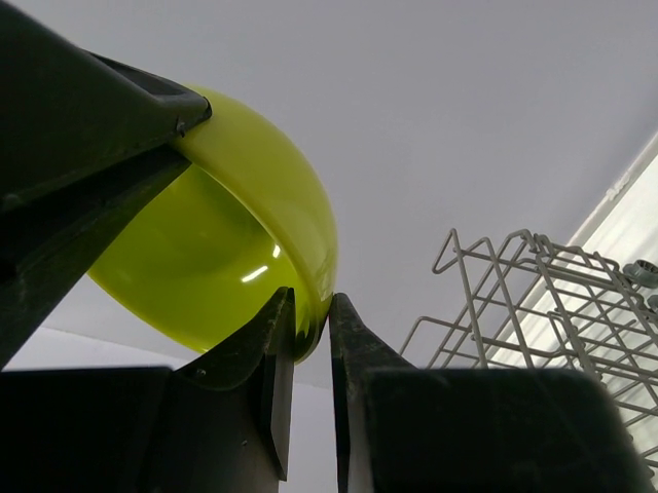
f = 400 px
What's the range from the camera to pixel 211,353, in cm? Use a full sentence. In camera coordinates, pixel 211,353 has a depth of 8.6 centimeters.
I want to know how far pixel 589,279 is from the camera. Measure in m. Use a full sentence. Pixel 589,279 is at a depth of 0.400 meters.
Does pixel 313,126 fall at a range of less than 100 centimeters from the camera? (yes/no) yes
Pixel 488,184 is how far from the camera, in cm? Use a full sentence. The camera is separated from pixel 488,184 by 56.8 centimeters.
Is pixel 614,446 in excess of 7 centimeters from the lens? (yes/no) no
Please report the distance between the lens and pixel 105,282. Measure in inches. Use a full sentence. Relative to the camera, pixel 105,282 sits at a depth of 6.5 inches.
